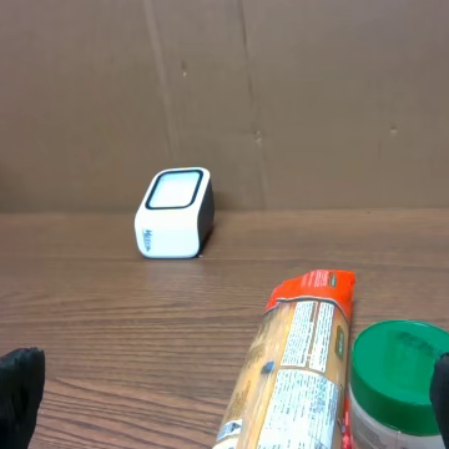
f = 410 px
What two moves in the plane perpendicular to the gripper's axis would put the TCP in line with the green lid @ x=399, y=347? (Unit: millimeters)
Move 93 millimeters to the right and 94 millimeters down.

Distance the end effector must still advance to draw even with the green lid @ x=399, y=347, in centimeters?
11.4 centimeters more.

